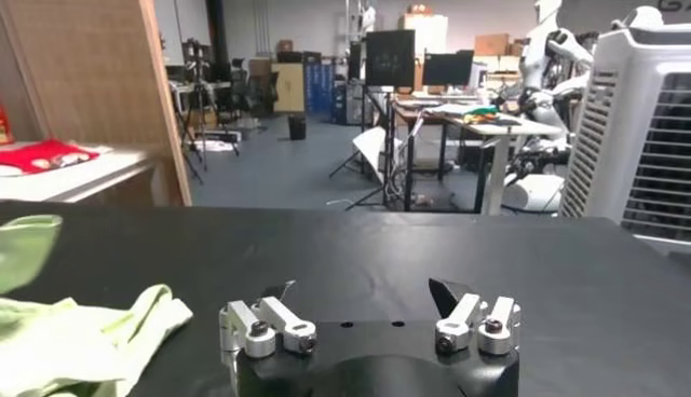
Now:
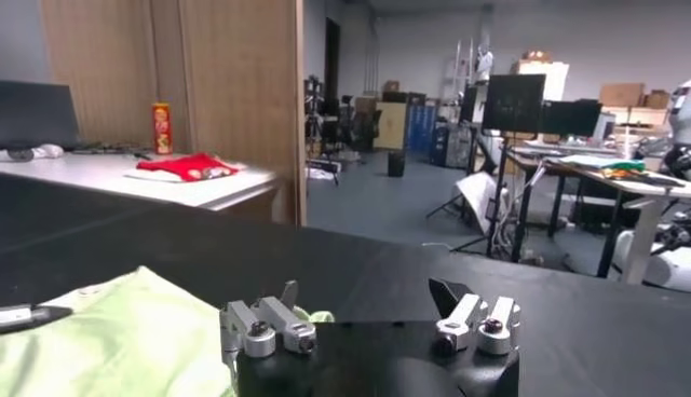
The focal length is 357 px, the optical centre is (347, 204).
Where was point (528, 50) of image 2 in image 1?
[411, 3]
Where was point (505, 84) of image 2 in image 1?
[381, 41]
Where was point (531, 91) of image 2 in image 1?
[404, 46]
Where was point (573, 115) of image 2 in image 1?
[450, 67]
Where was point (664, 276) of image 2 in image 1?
[523, 201]
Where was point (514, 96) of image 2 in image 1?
[390, 52]
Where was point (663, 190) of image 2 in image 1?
[506, 130]
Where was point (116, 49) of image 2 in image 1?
out of view
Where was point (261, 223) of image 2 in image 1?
[118, 208]
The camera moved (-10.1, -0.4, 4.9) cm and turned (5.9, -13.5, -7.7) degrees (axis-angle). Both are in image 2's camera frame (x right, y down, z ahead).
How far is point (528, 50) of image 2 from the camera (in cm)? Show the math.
In image 1: (411, 3)
Lens distortion: small
Corrected for the turn = (411, 3) rotated by (-5.9, 13.5, 7.7) degrees = (523, 51)
Shift in x = 523 - 528 = -5 px, too small to triangulate
Estimated depth ≈ 654.7 cm
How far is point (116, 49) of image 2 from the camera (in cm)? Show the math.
In image 1: out of view, so can't triangulate
Estimated depth ≈ 166.1 cm
